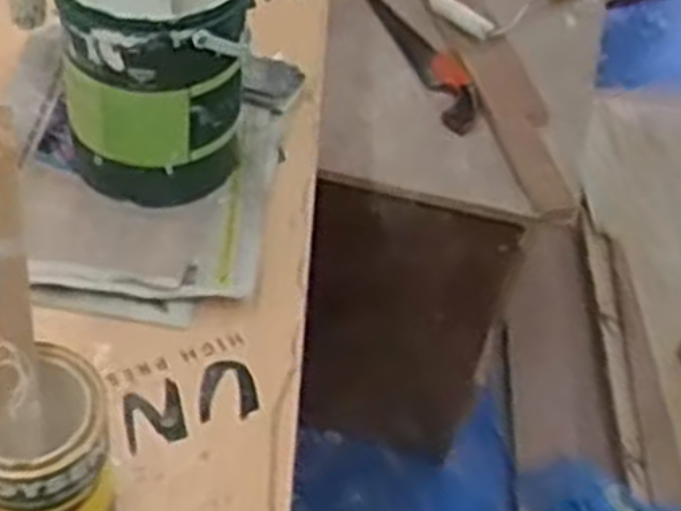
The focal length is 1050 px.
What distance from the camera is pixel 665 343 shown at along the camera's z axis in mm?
2138

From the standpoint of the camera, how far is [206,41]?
0.865 m

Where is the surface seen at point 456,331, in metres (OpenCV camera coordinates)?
(0.174, 0.117, 1.669)

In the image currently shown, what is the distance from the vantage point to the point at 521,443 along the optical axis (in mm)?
2062

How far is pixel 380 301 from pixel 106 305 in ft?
2.594

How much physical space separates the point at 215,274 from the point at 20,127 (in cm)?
26.5

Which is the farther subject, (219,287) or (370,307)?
(370,307)

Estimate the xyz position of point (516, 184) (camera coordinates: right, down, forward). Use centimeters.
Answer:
(23.5, -9.6, 147.6)

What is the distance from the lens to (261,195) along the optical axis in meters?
1.022

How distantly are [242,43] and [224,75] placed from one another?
3.2 centimetres

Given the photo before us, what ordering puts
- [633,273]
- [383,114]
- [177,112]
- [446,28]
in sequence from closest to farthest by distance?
[177,112] < [383,114] < [446,28] < [633,273]

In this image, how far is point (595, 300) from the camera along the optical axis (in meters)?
2.197

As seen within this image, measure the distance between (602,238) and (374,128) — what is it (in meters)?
0.869

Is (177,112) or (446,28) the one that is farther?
(446,28)

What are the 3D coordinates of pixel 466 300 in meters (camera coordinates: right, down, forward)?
(0.185, 0.067, 1.615)

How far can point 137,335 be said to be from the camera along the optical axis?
35.18 inches

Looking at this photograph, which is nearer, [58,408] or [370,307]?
[58,408]

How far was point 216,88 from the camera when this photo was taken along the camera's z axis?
931mm

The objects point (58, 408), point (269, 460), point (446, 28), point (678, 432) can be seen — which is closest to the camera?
point (58, 408)

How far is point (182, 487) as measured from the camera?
78.9 centimetres

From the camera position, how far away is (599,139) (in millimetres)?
2471

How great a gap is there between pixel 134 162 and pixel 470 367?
0.895 metres

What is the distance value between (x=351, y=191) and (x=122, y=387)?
2.297 feet
